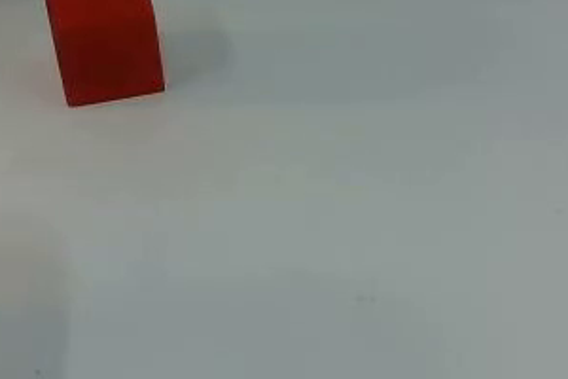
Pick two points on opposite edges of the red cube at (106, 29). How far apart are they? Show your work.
True size ≈ 4.7 cm
Edge pixels: (53, 39), (154, 21)
Size in the image = √((154 − 53)² + (39 − 21)²) = 103 px
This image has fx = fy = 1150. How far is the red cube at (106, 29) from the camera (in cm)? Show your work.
Depth = focal length × true size ÷ size in the image = 1150 × 4.7 ÷ 103 = 52.5 cm
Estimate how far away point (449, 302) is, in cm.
47.9
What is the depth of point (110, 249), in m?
0.507
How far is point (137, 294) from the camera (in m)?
0.490
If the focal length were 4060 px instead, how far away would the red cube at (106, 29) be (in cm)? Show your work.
Depth = focal length × true size ÷ size in the image = 4060 × 4.7 ÷ 103 = 185.3 cm
